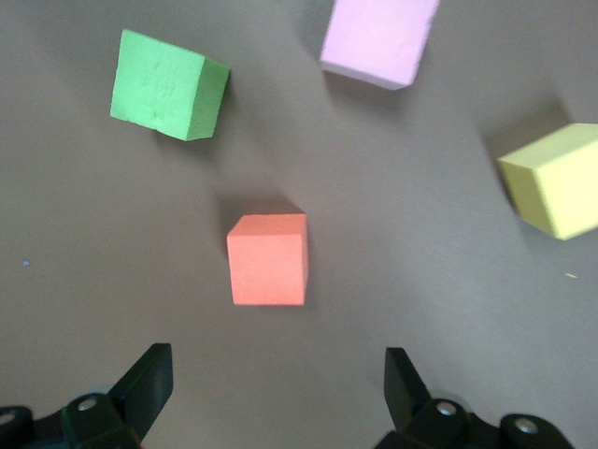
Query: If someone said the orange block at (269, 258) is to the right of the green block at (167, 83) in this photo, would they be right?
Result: yes
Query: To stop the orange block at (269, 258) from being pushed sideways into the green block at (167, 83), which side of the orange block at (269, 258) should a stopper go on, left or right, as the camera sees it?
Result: left
